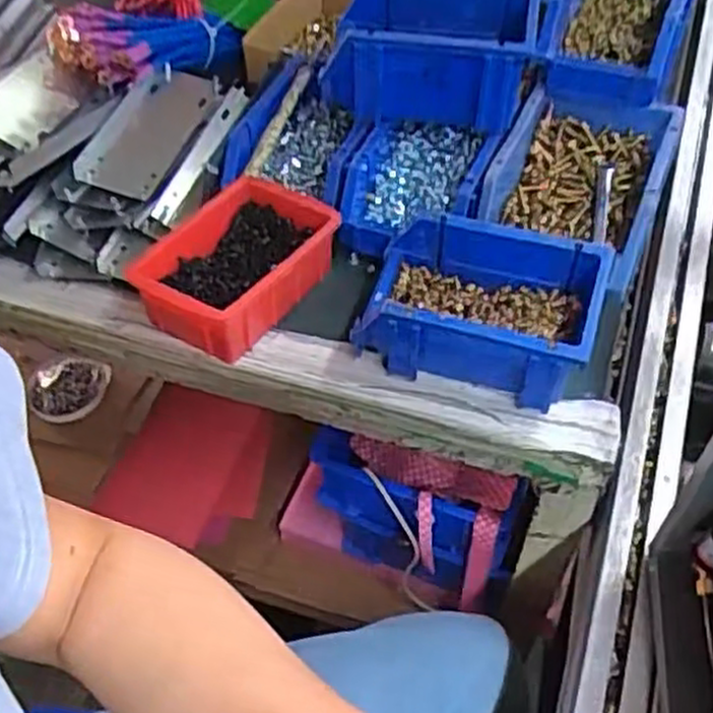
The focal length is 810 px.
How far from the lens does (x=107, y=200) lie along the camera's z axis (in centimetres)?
66.6

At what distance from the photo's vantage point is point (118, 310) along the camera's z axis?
0.637m

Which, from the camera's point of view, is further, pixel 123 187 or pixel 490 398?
pixel 123 187

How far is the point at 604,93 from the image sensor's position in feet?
2.255

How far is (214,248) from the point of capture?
0.663 metres

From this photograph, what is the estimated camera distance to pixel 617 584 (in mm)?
519

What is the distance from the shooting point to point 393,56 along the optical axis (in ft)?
2.149

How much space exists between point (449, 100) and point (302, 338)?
0.236 m

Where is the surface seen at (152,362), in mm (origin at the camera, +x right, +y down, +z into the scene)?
(-158, 5, 623)

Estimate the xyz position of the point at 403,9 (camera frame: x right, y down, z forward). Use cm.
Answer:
(3.6, -27.0, 67.4)

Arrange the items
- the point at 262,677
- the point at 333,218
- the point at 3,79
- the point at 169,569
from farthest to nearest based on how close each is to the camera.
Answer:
the point at 3,79 > the point at 333,218 > the point at 169,569 > the point at 262,677

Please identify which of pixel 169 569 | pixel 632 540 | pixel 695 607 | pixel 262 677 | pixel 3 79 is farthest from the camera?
pixel 3 79

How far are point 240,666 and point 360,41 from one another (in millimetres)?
494

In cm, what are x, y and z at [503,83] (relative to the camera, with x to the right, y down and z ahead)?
(11.2, -20.6, 65.0)

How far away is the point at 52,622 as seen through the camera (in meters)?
0.338

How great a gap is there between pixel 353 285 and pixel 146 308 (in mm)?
163

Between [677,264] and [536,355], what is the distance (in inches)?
10.74

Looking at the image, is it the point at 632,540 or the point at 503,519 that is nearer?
the point at 632,540

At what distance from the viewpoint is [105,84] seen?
746 mm

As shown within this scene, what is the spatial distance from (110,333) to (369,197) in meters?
0.234

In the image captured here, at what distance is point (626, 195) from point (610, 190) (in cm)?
2.3

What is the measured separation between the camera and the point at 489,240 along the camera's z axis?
58.8 cm
